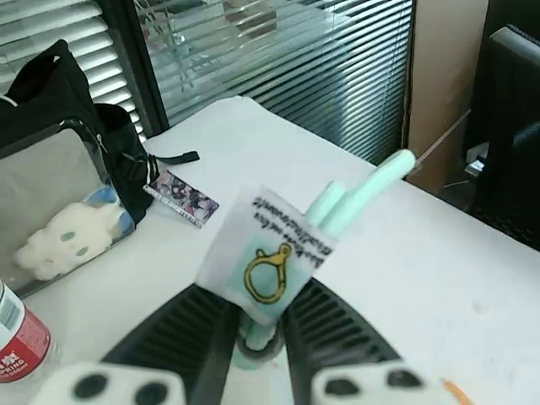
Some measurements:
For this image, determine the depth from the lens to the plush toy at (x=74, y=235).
~45.9 centimeters.
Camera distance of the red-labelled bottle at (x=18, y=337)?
~35.7 centimeters.
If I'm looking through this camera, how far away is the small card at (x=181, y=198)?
~54.4 centimeters.
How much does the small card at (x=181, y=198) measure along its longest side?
~9.6 centimeters.
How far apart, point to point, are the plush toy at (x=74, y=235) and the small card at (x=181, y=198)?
~14.4 centimeters.
